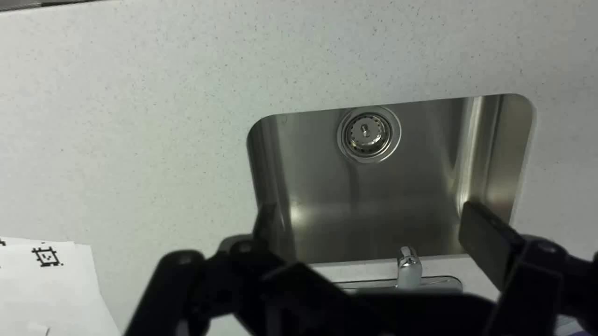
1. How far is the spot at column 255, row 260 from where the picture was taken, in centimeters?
approx. 10.9 centimeters
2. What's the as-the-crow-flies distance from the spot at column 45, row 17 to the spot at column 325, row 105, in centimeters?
approx. 34.0 centimeters
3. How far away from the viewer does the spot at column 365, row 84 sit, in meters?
approx. 0.422 meters
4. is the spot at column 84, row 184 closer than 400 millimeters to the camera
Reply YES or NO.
NO
